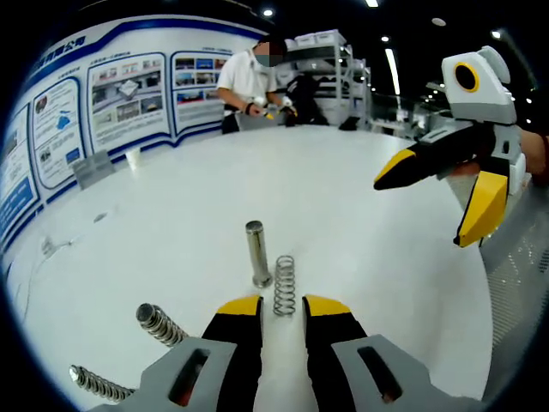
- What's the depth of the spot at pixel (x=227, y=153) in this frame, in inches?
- about 22.8 in
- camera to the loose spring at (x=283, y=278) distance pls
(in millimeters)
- about 141 mm
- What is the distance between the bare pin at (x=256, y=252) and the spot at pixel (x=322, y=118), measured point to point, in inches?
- about 91.3 in
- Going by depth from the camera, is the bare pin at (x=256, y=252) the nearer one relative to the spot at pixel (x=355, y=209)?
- yes
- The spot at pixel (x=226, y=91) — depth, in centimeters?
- about 106.7 cm
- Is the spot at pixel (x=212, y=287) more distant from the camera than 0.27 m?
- no
